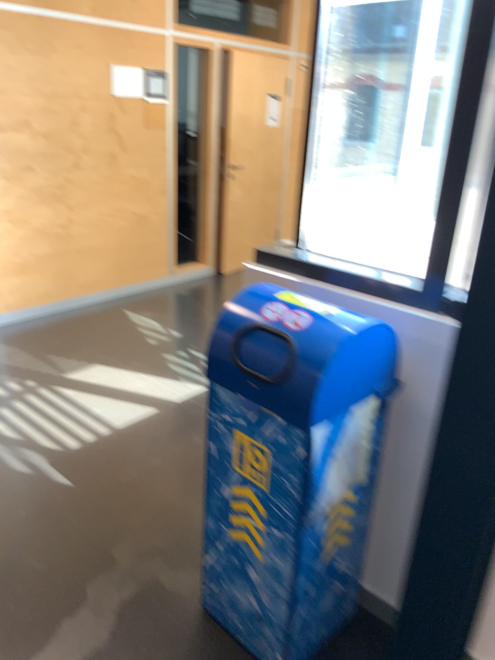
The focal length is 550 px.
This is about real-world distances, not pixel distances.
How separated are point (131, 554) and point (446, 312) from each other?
1.43 m

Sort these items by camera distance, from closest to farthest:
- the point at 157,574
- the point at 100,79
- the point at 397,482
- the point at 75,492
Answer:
the point at 397,482 < the point at 157,574 < the point at 75,492 < the point at 100,79

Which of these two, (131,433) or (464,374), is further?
(131,433)

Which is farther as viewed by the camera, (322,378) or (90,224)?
(90,224)

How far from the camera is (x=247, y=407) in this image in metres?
1.41

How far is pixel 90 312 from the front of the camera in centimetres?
426

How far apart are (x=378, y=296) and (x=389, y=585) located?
3.02 feet

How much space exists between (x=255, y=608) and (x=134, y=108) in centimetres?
381

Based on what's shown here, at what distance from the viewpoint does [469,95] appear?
4.29ft

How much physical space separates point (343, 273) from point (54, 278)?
10.2ft

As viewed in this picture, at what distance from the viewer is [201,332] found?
13.3 feet

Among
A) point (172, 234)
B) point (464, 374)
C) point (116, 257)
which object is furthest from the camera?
point (172, 234)

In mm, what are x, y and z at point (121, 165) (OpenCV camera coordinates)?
(-999, -1257, 4367)

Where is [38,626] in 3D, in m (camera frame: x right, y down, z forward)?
(-0.65, 0.95, 1.72)

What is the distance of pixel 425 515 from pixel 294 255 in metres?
0.87

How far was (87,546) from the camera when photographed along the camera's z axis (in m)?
2.04

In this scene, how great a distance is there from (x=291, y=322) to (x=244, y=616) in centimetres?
92

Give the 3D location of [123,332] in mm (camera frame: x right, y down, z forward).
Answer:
(-884, 71, 3947)

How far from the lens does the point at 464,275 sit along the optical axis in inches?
53.1

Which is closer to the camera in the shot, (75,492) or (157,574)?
(157,574)

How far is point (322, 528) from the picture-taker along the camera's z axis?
144cm

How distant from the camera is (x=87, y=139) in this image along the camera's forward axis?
4.09m

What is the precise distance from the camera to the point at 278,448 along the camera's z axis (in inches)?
53.8
